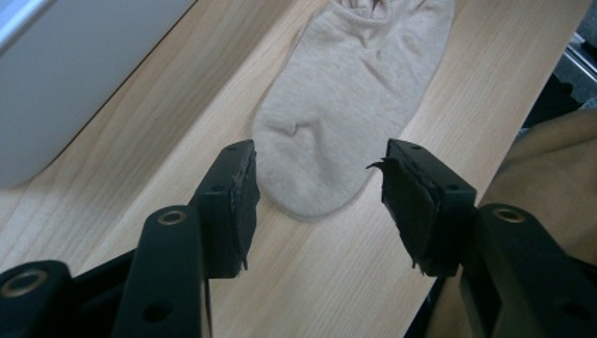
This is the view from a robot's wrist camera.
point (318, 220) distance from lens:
182 millimeters
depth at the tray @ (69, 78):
128 millimeters
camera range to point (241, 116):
181 millimeters
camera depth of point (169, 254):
62 millimeters
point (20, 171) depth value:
142 millimeters
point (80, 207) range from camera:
162 millimeters
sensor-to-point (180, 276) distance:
57 millimeters
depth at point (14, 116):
115 millimeters
